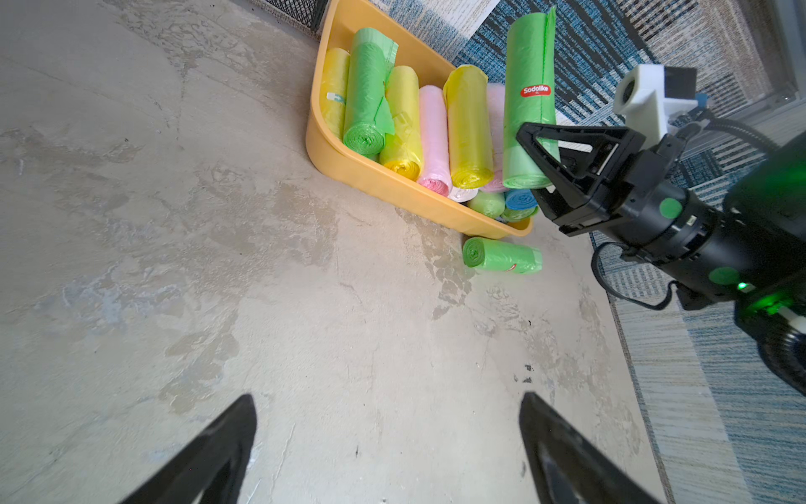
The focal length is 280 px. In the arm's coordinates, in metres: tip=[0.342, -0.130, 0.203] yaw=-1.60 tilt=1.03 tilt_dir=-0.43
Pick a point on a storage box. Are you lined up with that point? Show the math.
Storage box: pixel (325, 140)
Spot straight below the gripper: (269, 395)
Offset right in the picture ≈ 0.001 m
Offset up in the picture ≈ 0.204 m
Picture right, in the arm's axes = (cos(yaw), sin(yaw)) = (cos(-1.60), sin(-1.60)) = (-0.029, -1.000)
Picture up, in the arm's axes = (-sin(yaw), cos(yaw)) = (1.000, -0.029)
Move = offset right · picture right + offset up · picture up = 0.001 · (-0.029, -1.000) + 0.204 · (1.000, -0.029) = (0.204, -0.007) m
New position = tip + move = (0.342, -0.130) + (0.204, -0.007) = (0.546, -0.137) m
Length of the move = √(0.204² + (-0.007)²) = 0.204 m
Lined up (within 0.02 m)? 0.204 ≥ 0.02, so no
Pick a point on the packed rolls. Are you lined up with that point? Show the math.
Packed rolls: pixel (466, 130)
Spot straight below the gripper: (269, 395)
Offset right in the picture ≈ 0.145 m
Offset up in the picture ≈ 0.251 m
Picture right, in the arm's axes = (cos(yaw), sin(yaw)) = (cos(-1.60), sin(-1.60)) = (-0.029, -1.000)
Picture up, in the arm's axes = (-sin(yaw), cos(yaw)) = (1.000, -0.029)
Move = offset right · picture right + offset up · picture up = 0.145 · (-0.029, -1.000) + 0.251 · (1.000, -0.029) = (0.247, -0.152) m
New position = tip + move = (0.342, -0.130) + (0.247, -0.152) = (0.589, -0.282) m
Length of the move = √(0.247² + (-0.152)²) = 0.290 m
Lined up (within 0.02 m)? 0.290 ≥ 0.02, so no
